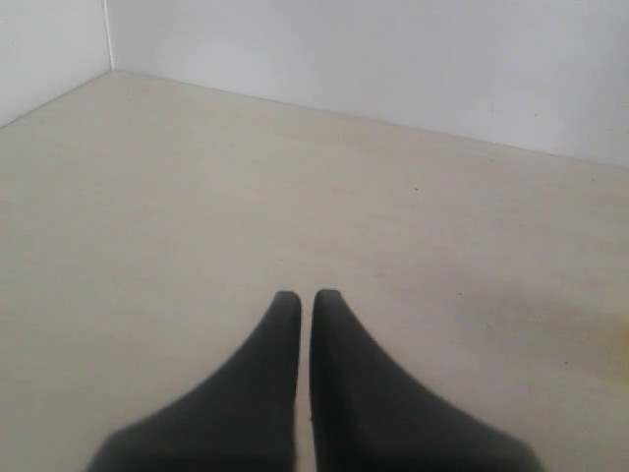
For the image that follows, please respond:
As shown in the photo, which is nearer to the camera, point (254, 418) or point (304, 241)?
point (254, 418)

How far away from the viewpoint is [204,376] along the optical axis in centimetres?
31.1

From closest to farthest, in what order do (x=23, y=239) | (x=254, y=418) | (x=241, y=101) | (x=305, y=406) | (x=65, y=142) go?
(x=254, y=418) < (x=305, y=406) < (x=23, y=239) < (x=65, y=142) < (x=241, y=101)

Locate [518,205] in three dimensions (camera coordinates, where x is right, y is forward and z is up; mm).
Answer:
(222, 526, 10)

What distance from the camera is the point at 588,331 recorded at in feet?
1.232

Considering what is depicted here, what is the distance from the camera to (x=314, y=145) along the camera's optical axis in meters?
0.600

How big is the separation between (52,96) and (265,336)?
0.650 m

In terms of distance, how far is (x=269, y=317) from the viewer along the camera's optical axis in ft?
0.316

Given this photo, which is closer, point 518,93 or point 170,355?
point 170,355

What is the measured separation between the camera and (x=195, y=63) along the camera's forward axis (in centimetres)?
69.0

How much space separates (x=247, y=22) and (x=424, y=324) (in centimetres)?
46.3

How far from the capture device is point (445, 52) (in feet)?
1.961

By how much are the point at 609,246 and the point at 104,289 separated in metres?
0.459

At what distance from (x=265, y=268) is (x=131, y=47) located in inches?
18.54

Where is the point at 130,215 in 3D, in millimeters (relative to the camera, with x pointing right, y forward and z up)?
(-166, 443, -1)

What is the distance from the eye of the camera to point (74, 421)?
0.279m

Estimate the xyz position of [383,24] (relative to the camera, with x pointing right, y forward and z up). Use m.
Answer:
(0.087, 0.595, 0.233)

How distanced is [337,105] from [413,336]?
401 millimetres

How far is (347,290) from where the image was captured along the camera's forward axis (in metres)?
0.388

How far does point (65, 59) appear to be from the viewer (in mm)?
630

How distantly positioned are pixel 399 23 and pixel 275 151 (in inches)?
8.57

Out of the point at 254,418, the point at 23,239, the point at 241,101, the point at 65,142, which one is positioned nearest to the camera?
the point at 254,418

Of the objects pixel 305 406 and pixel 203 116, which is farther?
pixel 203 116
